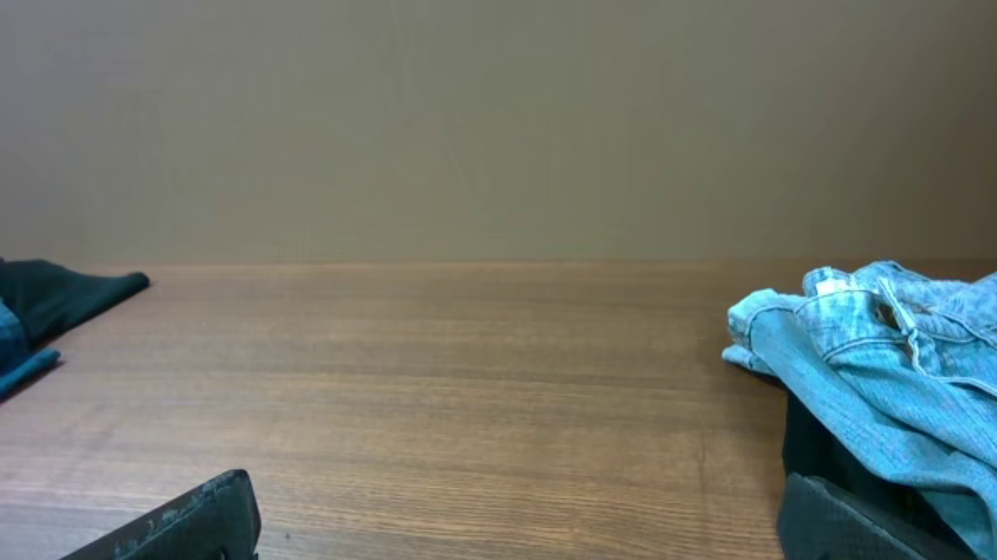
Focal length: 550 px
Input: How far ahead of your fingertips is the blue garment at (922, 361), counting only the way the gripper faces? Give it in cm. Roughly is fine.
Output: The blue garment at (922, 361): 18 centimetres.
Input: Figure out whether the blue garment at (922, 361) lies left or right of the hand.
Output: right
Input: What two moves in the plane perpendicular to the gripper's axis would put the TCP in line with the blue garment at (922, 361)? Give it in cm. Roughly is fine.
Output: Shift 21 centimetres right and 8 centimetres down.
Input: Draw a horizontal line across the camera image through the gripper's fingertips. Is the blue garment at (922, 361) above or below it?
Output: In the camera image, the blue garment at (922, 361) is above the gripper's fingertips.
